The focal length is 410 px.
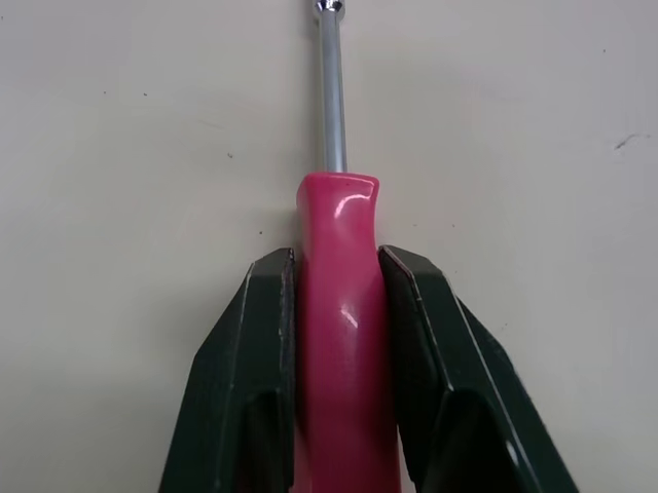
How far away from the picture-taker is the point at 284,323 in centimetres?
6.7

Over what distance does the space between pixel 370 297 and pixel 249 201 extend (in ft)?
0.13

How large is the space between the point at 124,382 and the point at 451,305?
2.79 inches

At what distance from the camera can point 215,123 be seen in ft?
0.35

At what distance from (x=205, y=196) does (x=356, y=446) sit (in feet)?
0.22

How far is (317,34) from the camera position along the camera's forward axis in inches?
4.42

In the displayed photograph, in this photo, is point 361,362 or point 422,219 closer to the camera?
point 361,362

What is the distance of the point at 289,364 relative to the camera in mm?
64

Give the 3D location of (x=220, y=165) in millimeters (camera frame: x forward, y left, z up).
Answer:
(104, 28, 21)

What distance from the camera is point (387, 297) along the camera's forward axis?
85 mm

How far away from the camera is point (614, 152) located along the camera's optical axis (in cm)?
10.1

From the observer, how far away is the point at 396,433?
7.5cm

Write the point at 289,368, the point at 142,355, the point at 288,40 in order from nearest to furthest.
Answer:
the point at 289,368 < the point at 142,355 < the point at 288,40

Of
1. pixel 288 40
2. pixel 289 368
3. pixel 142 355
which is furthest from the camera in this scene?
pixel 288 40

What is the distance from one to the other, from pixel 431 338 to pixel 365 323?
18 mm

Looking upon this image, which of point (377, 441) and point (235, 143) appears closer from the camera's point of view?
point (377, 441)

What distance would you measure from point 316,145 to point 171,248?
4.5 cm

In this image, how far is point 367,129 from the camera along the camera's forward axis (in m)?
0.10

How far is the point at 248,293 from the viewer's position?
7.0cm

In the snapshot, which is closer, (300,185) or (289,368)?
(289,368)

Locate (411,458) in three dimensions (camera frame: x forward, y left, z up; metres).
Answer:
(0.069, -0.014, -0.037)

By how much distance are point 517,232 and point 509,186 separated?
1.2cm

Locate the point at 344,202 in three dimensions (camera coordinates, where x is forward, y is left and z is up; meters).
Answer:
(0.090, -0.004, 0.010)
